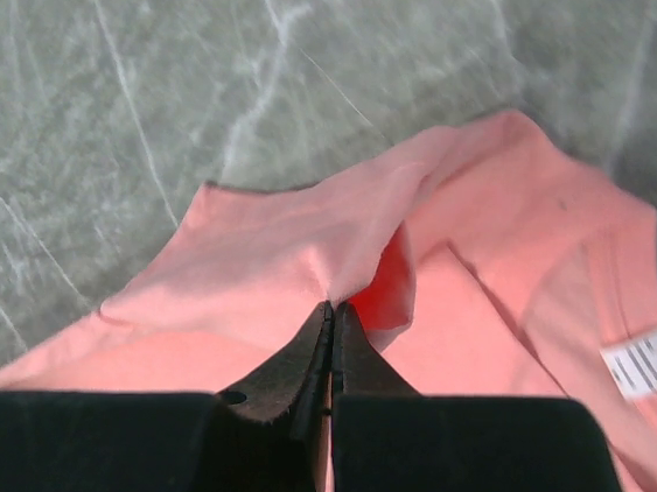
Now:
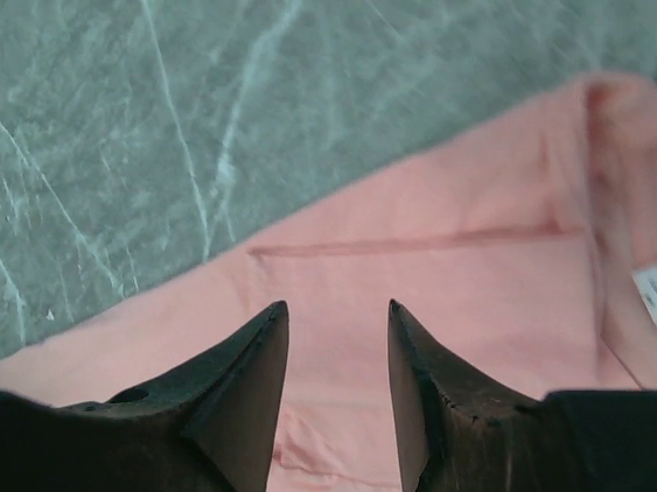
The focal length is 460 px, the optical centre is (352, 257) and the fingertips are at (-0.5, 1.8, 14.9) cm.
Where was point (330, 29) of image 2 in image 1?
[304, 115]
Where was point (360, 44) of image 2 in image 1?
[333, 131]
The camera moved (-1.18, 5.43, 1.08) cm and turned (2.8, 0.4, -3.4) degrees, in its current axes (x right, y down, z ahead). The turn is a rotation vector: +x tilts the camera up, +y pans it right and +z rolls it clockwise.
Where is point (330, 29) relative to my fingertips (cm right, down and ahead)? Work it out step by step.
Match in image 1: (304, 115)
Lens distortion: small
With the camera's turn undone = (304, 115) rotated by (-2.8, -0.4, 3.4) degrees = (309, 137)
Disparity in y = 137 - 29 = 108 px
Pixels from centre = 137 - 257 = -120 px
Depth = (focal length * move down - pixels from centre * move ahead) / disparity = (460 * 5.43 - (-120) * 1.08) / 108 = (2497.8 - (-129.6)) / 108 = 2627.4 / 108 = 24.3 cm
Right of the camera = (x - centre x) * depth / focal length = (330 - 352) * 24.3 / 460 = -1.2 cm
Down from the camera = (y - centre y) * depth / focal length = (29 - 257) * 24.3 / 460 = -12.0 cm
Offset = (right, down, depth) - fingertips = (-1.2, -12.0, 24.3) - (-0.5, 1.8, 14.9) = (-0.7, -13.8, 9.4) cm
Would the fingertips close on that exact spot? no
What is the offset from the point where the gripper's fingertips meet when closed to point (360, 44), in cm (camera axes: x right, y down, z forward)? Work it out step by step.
Match in image 1: (333, 131)
Lens distortion: small
With the camera's turn undone = (333, 131) rotated by (-2.8, -0.4, 3.4) degrees = (337, 154)
Disparity in y = 154 - 44 = 110 px
Pixels from centre = 154 - 257 = -103 px
Depth = (focal length * move down - pixels from centre * move ahead) / disparity = (460 * 5.43 - (-103) * 1.08) / 110 = (2497.8 - (-111.24)) / 110 = 2609.04 / 110 = 23.7 cm
Right of the camera = (x - centre x) * depth / focal length = (360 - 352) * 23.7 / 460 = 0.4 cm
Down from the camera = (y - centre y) * depth / focal length = (44 - 257) * 23.7 / 460 = -11.0 cm
Offset = (right, down, depth) - fingertips = (0.4, -11.0, 23.7) - (-0.5, 1.8, 14.9) = (0.9, -12.8, 8.8) cm
Would the fingertips close on that exact spot? no
